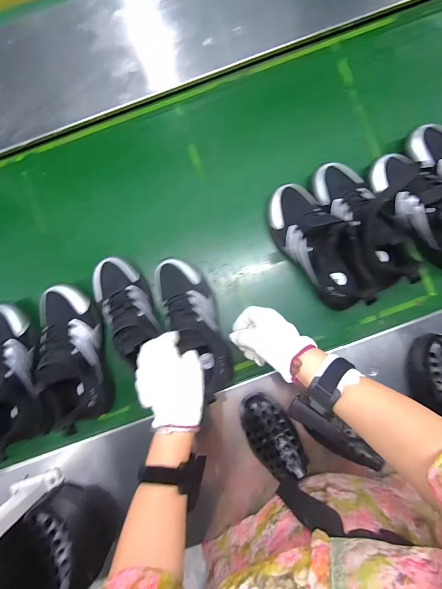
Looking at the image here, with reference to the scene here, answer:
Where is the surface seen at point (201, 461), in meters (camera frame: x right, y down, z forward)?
(-0.029, 0.240, 0.429)

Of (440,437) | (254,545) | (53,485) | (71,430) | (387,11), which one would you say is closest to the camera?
(440,437)

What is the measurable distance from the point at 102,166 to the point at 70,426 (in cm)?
49.0

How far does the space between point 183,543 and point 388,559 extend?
22.5 centimetres

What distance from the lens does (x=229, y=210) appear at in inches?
28.30

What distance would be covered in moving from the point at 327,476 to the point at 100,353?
0.429m

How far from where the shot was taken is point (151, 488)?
1.188 feet

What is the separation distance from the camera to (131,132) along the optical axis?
609 millimetres

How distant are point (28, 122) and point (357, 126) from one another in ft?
2.139

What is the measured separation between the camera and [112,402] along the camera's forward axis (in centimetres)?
57.5

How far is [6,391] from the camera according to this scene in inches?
19.34

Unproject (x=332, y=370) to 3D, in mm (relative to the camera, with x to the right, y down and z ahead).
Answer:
(139, 94, 372)

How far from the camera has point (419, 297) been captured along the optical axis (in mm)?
570

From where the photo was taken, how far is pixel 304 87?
61.3 cm

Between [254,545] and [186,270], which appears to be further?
[186,270]

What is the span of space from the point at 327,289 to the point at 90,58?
65.8 cm

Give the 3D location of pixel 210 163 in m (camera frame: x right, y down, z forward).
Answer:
(-0.024, -0.296, 0.675)

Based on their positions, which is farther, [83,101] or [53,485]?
[83,101]

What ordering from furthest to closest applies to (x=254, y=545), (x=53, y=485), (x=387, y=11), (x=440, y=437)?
(x=387, y=11), (x=53, y=485), (x=254, y=545), (x=440, y=437)

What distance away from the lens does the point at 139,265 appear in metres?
0.690

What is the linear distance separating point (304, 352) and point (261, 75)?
0.581m

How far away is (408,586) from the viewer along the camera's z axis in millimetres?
206

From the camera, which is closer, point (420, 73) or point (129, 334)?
point (129, 334)
